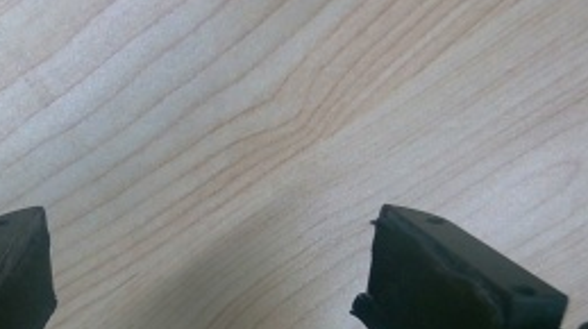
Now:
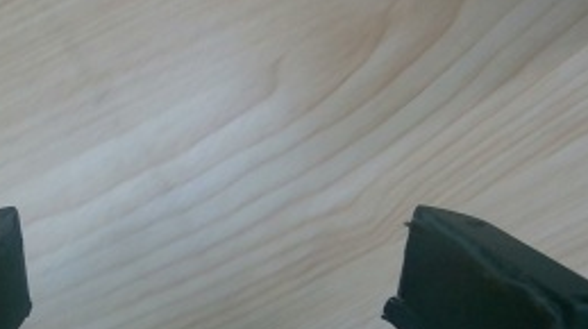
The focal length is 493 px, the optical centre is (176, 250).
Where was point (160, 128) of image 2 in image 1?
[27, 18]
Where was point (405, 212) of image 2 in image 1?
[335, 103]
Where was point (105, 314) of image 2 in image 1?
out of view
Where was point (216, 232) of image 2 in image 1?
[114, 151]
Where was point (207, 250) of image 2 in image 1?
[106, 175]
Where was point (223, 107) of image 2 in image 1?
out of view
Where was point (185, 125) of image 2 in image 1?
[59, 11]
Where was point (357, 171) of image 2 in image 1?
[281, 50]
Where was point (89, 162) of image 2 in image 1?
out of view
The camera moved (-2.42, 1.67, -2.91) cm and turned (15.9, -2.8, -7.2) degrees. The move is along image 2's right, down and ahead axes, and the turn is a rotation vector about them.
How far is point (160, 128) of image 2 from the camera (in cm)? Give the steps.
Match in image 1: (27, 18)
Lens distortion: small
With the camera's turn undone = (27, 18) rotated by (-15.9, 2.8, 7.2) degrees = (84, 157)
Parallax in x = 84 - 160 = -76 px
Pixels from centre = 84 - 176 = -92 px
Depth = (focal length × move right - pixels from centre × move ahead) / parallax = (493 × (-2.42) - (-92) × (-2.91)) / (-76) = (-1193.06 - 267.72) / (-76) = -1460.78 / (-76) = 19.2 cm
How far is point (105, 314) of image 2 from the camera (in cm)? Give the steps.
Match in image 1: out of view, so can't triangulate
Estimated depth ≈ 17.2 cm
